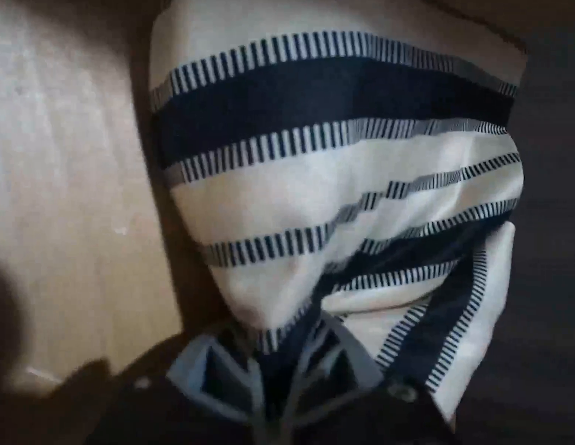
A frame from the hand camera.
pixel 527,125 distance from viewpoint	683 millimeters
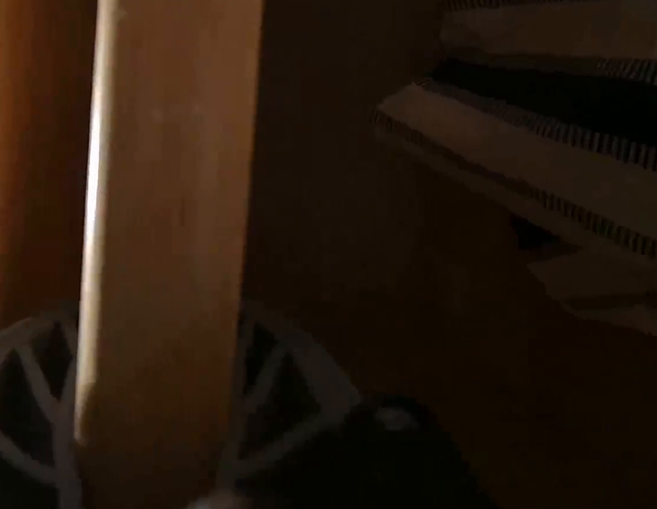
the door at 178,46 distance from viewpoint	58 millimeters
